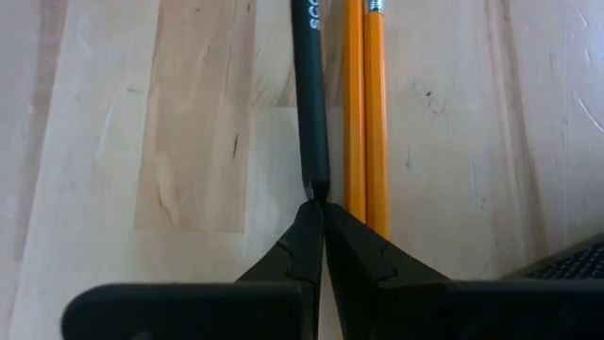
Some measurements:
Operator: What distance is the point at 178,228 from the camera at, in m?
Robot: The point at 178,228 sits about 0.101 m away.
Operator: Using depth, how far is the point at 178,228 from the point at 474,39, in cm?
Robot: It comes to 11.7 cm.
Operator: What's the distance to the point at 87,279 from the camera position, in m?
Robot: Close to 0.101 m.
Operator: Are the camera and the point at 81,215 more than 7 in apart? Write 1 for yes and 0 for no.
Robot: 0
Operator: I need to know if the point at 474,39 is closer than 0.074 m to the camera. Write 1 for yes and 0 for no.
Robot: 0
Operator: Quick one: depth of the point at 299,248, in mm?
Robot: 72 mm, roughly.
